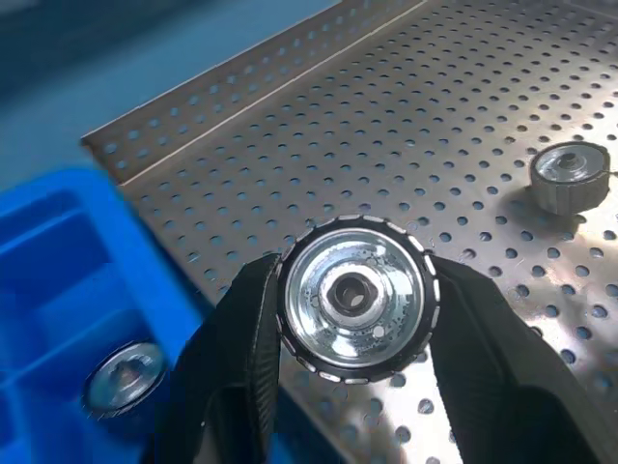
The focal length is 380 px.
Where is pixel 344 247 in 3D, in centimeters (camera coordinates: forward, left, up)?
(9.6, -0.9, -0.4)

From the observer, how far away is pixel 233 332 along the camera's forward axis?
70 millimetres

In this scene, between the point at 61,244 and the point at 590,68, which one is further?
the point at 590,68

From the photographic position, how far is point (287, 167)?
25.8cm

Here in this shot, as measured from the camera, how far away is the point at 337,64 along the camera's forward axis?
317 mm

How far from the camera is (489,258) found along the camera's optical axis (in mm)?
202

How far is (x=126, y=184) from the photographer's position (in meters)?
0.27

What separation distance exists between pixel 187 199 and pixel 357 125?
13.1 centimetres

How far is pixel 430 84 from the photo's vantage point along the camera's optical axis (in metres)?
0.29

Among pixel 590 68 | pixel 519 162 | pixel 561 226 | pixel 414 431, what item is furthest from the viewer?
pixel 590 68

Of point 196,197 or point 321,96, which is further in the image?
point 321,96

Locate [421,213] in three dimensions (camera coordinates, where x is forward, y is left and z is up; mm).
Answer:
(223, -66, 12)

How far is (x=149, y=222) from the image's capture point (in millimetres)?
245

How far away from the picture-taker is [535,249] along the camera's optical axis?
0.20 meters

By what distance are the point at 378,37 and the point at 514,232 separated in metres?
0.22

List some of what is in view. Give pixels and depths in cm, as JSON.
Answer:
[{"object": "metal roller", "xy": [356, 295], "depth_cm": 9.2}]

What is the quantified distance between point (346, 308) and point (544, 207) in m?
0.18

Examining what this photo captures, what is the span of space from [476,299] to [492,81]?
0.887 ft
